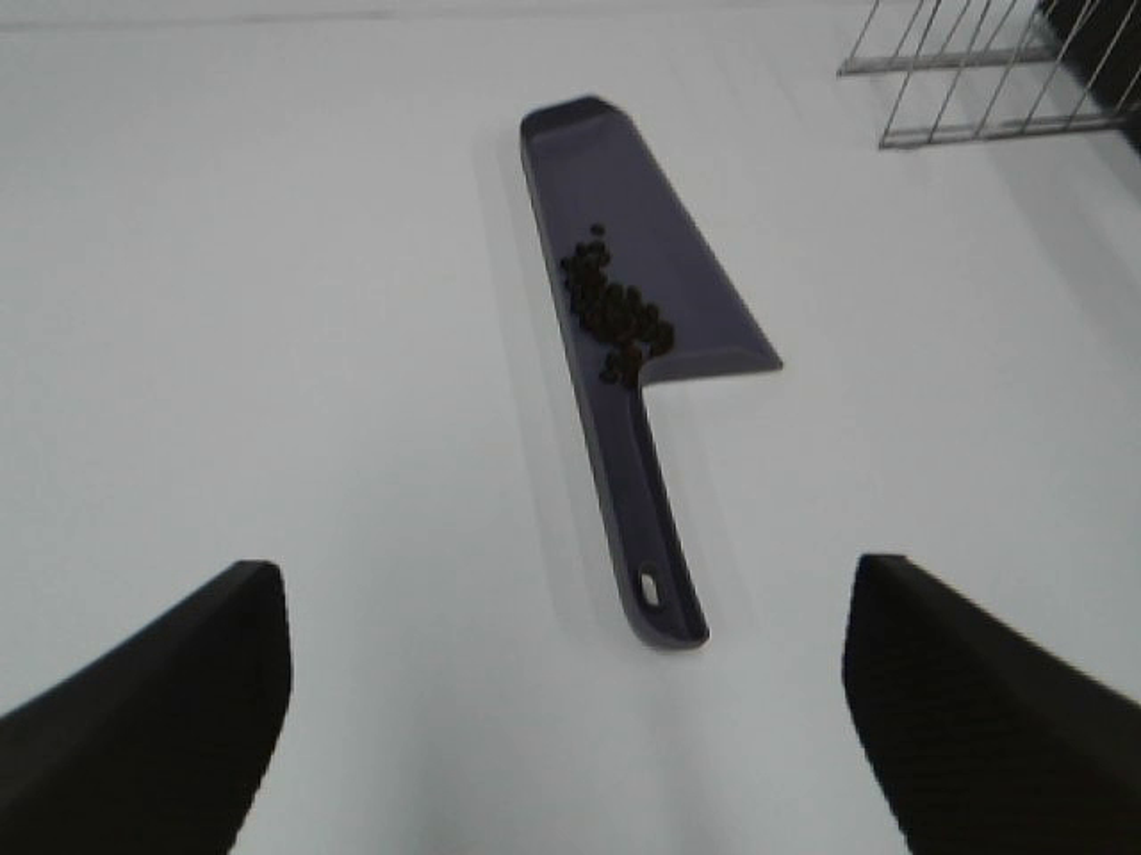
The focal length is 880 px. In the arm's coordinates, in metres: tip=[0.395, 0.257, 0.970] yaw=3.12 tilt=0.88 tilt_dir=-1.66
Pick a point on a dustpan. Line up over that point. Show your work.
Dustpan: pixel (671, 294)
Where the gripper would land: (497, 795)
Gap right in the picture ≈ 0.087 m
Gap up in the picture ≈ 0.261 m
Picture right, in the arm's axes = (cos(yaw), sin(yaw)) = (cos(3.12), sin(3.12)) = (-1.000, 0.022)
Picture up, in the arm's axes = (-sin(yaw), cos(yaw)) = (-0.022, -1.000)
Move = gap right × picture right + gap up × picture up = 0.087 × (-1.000, 0.022) + 0.261 × (-0.022, -1.000) = (-0.093, -0.259) m
Goal = tip + move = (0.395, 0.257) + (-0.093, -0.259) = (0.302, -0.002) m
Length of the move = √((-0.093)² + (-0.259)²) = 0.275 m
Already lined up (within 0.02 m)? 0.275 ≥ 0.02, so no
